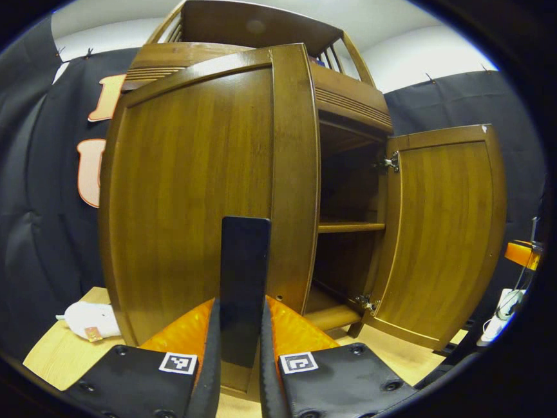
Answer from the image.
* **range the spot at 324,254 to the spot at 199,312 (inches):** 23.6
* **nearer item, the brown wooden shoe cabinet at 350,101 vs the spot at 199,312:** spot at 199,312
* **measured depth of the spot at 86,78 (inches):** 17.4
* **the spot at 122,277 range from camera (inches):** 7.8
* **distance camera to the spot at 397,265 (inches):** 15.4
